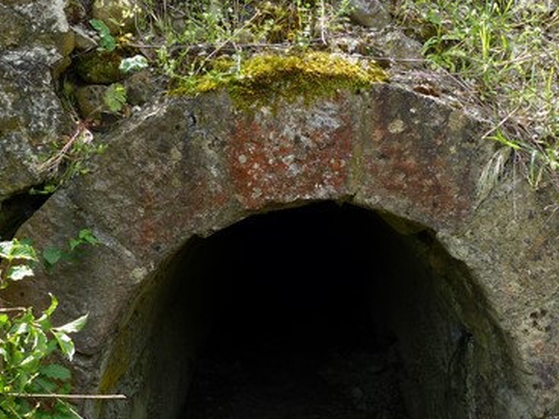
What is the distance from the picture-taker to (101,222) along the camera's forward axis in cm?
272

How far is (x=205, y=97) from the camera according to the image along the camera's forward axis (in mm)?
2724

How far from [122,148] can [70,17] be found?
1.59 ft

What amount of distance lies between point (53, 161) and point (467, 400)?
76.4 inches

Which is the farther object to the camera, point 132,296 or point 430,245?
point 430,245

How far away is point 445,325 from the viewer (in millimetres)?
3852

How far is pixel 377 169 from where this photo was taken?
9.10ft

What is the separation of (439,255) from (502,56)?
2.65ft

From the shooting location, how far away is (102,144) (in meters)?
2.70

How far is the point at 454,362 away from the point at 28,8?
89.0 inches

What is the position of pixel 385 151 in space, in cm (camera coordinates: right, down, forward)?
(34, -19, 277)

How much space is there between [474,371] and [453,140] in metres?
1.13

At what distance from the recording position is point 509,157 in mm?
2797

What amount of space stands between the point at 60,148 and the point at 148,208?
1.07 feet

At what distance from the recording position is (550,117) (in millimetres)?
2815

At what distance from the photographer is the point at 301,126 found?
2.74 metres

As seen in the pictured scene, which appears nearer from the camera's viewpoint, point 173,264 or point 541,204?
point 541,204

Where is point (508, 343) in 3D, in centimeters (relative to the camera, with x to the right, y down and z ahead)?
(79, 46, 293)

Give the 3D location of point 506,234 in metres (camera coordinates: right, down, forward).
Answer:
(0.75, 0.08, 2.81)

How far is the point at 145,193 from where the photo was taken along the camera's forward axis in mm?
2726
